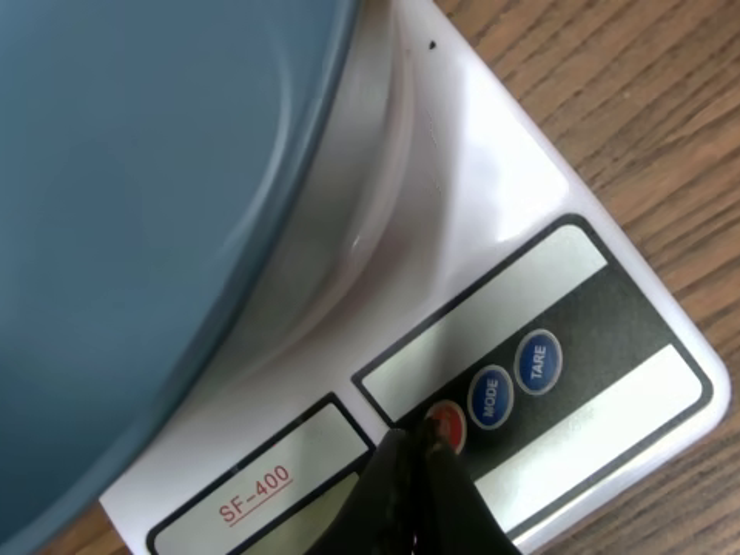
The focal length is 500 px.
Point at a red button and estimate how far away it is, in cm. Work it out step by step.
Position in the image: (446, 413)
Opposite edges: (434, 406), (466, 437)
Size in the image = sqrt((466 - 434)^2 + (437 - 406)^2) = 45 px
True size ≈ 1.1 cm
Depth = focal length * true size / size in the image = 500 * 1.1 / 45 = 12.2 cm
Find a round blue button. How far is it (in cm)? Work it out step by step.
Position in the image: (538, 352)
Opposite edges: (538, 330), (538, 393)
Size in the image = 393 - 330 = 63 px
True size ≈ 1.5 cm
Depth = focal length * true size / size in the image = 500 * 1.5 / 63 = 11.9 cm
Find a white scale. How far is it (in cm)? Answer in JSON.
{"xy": [507, 278], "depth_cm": 12.0}
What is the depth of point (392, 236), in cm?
12.3
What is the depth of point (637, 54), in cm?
13.7
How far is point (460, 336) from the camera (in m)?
0.122
